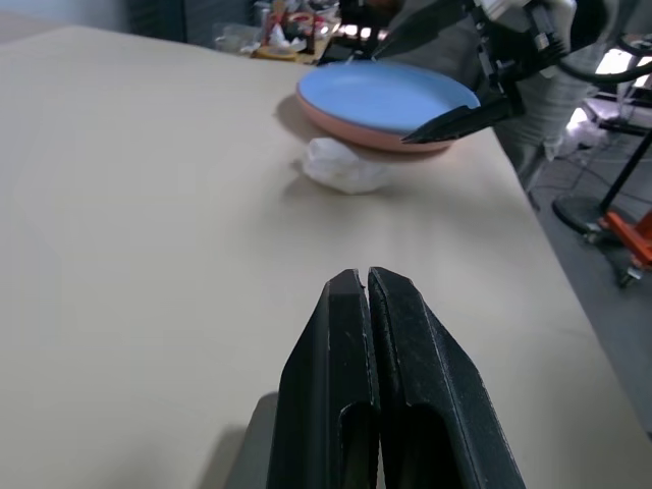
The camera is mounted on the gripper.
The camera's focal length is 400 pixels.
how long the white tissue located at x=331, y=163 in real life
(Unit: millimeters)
66
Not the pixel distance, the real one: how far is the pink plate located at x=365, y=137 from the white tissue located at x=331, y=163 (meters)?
0.062
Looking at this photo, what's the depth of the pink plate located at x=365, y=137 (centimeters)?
35.6
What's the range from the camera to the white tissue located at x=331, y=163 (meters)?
0.313
